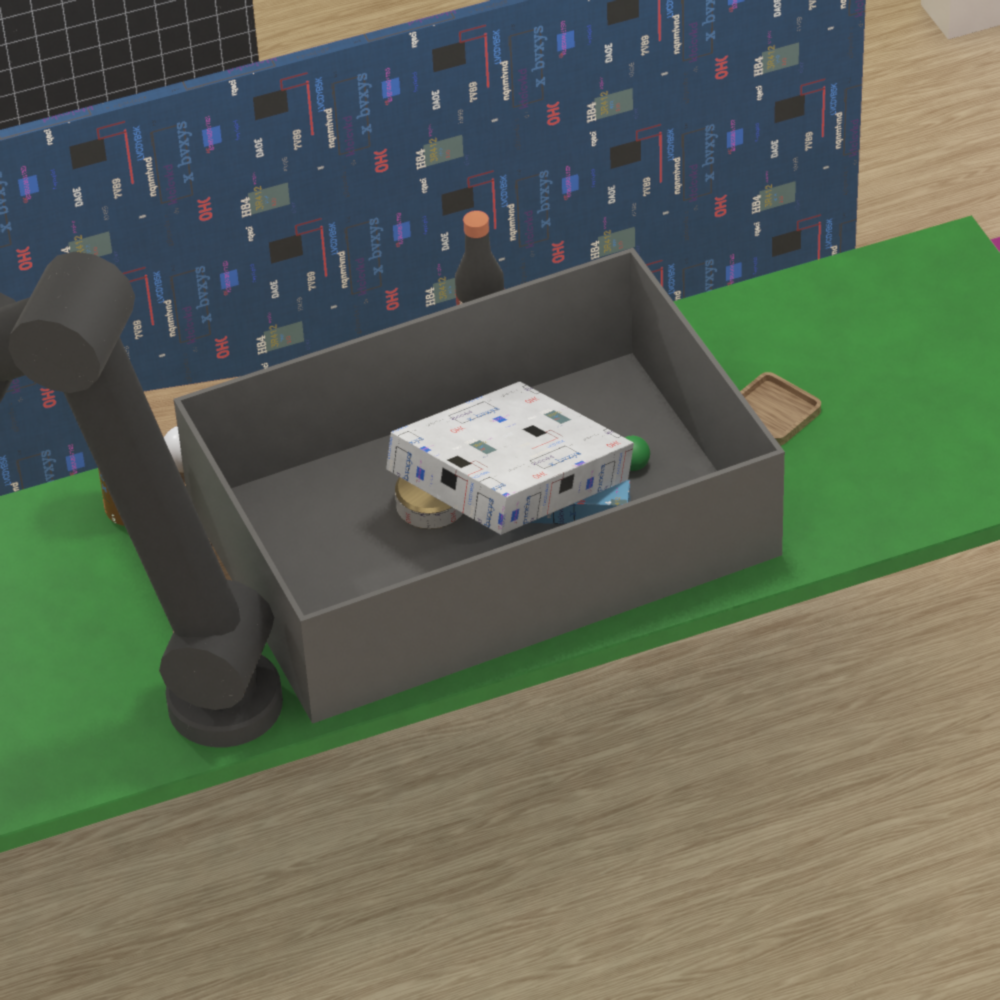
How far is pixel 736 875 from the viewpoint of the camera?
508.4 cm

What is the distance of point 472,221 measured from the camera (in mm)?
4359

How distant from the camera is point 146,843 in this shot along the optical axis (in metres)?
5.17

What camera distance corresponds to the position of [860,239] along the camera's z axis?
603.6 centimetres

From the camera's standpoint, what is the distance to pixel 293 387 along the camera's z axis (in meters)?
4.31

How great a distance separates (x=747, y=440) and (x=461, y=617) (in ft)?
1.36

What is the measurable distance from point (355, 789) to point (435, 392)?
985 millimetres

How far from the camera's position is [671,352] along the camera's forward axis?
14.370 ft

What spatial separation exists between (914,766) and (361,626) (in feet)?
4.67

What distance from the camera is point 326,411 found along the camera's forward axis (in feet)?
14.30

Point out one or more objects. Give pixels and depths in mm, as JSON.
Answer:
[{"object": "box", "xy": [509, 457], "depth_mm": 4211}]

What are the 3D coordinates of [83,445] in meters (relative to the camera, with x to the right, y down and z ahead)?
(-0.562, -0.073, 4.871)

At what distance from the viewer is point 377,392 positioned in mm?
4374

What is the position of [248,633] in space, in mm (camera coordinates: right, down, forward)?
(-280, 149, 4026)

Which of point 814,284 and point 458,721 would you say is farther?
point 458,721

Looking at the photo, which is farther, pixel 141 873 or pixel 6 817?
pixel 141 873

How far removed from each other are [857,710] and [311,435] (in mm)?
1250
